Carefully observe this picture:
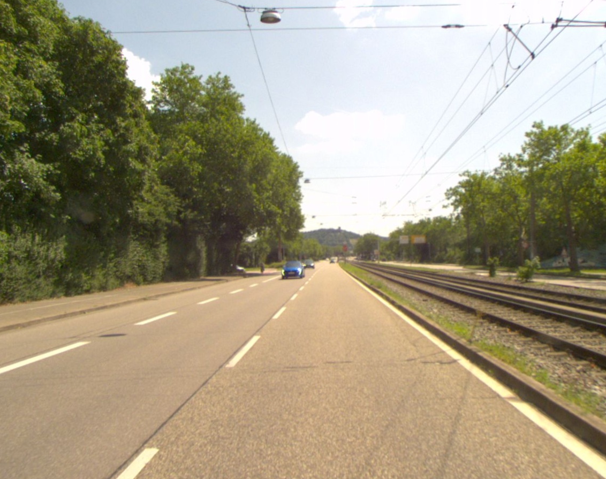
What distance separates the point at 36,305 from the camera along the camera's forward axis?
19.2 meters

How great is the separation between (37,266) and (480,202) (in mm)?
51677

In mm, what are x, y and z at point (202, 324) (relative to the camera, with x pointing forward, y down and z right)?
(13396, 2330, -2721)

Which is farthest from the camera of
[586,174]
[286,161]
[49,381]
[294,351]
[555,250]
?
[555,250]

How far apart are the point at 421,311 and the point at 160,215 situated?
23523mm

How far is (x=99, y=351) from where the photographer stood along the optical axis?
9.73 meters

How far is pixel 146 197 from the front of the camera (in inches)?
1127

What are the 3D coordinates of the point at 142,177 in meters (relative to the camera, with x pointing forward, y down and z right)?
(27.40, -3.31, -8.71)

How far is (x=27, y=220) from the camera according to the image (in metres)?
20.4

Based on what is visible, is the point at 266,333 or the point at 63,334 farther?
the point at 63,334

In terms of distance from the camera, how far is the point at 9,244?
1883 centimetres

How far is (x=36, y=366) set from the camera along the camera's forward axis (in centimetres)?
864

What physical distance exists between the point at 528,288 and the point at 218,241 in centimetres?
3416

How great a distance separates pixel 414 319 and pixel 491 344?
3.34 meters

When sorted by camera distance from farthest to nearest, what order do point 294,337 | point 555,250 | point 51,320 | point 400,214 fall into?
point 555,250 > point 400,214 > point 51,320 > point 294,337

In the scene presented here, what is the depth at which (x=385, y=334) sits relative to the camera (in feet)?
33.7

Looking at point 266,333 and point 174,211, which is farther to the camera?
point 174,211

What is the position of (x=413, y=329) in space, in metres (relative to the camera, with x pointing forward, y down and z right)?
(10.81, 2.06, 2.51)

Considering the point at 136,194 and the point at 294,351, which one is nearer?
the point at 294,351

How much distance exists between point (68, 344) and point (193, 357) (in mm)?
3913

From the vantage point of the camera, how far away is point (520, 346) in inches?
351

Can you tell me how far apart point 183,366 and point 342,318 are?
19.8ft

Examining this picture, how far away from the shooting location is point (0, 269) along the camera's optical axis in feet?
59.6
